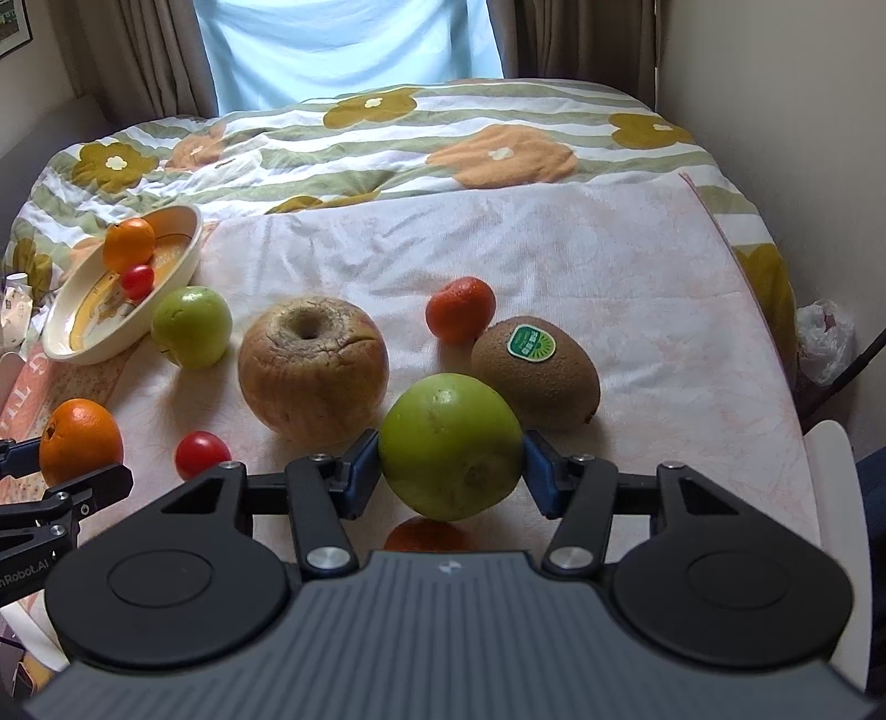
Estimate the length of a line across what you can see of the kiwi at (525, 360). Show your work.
True size ≈ 6.5 cm
Opposite edges: (490, 325), (588, 422)
Size in pixels = √((588 − 490)² + (422 − 325)²) = 138 px
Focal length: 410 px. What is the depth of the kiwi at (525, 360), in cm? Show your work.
Distance from the camera = focal length × true size ÷ size in pixels = 410 × 6.5 ÷ 138 = 19.3 cm
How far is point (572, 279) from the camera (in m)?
0.26
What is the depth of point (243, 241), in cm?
32.7
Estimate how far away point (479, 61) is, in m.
1.29
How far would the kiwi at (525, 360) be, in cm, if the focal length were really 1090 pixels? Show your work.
Distance from the camera = focal length × true size ÷ size in pixels = 1090 × 6.5 ÷ 138 = 51.3 cm
